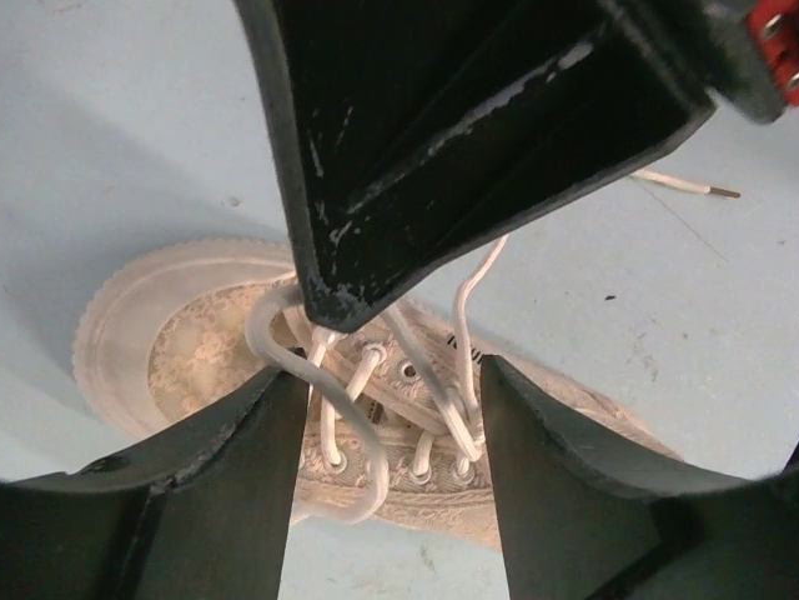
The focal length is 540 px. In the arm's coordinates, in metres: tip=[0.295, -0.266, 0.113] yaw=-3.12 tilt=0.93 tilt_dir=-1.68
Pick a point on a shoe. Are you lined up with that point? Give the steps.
Shoe: pixel (164, 353)
Going straight down, the gripper lands at: (355, 347)
Error right in the image: about -0.073 m
Error up in the image: about 0.002 m
Image right, in the arm's axes = (cos(yaw), sin(yaw)) = (cos(-3.12), sin(-3.12)) = (-1.000, -0.022)
Image up, in the arm's axes = (-sin(yaw), cos(yaw)) = (0.022, -1.000)
Move = error right * image right + error up * image up = -0.073 * (-1.000, -0.022) + 0.002 * (0.022, -1.000) = (0.073, 0.000) m
Goal = tip + move = (0.295, -0.266) + (0.073, 0.000) = (0.368, -0.266) m
Distance to move = sqrt(0.073^2 + 0.000^2) = 0.073 m
Lined up (within 0.02 m)? 0.073 >= 0.02, so no
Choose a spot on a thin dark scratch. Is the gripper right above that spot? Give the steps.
Thin dark scratch: pixel (719, 255)
Going straight down, the gripper lands at: (355, 347)
Error right in the image: about 0.197 m
Error up in the image: about 0.047 m
Image right, in the arm's axes = (cos(yaw), sin(yaw)) = (cos(-3.12), sin(-3.12)) = (-1.000, -0.022)
Image up, in the arm's axes = (-sin(yaw), cos(yaw)) = (0.022, -1.000)
Move = error right * image right + error up * image up = 0.197 * (-1.000, -0.022) + 0.047 * (0.022, -1.000) = (-0.196, -0.051) m
Goal = tip + move = (0.295, -0.266) + (-0.196, -0.051) = (0.099, -0.317) m
Distance to move = sqrt((-0.196)^2 + (-0.051)^2) = 0.203 m
Lined up (within 0.02 m)? 0.203 >= 0.02, so no
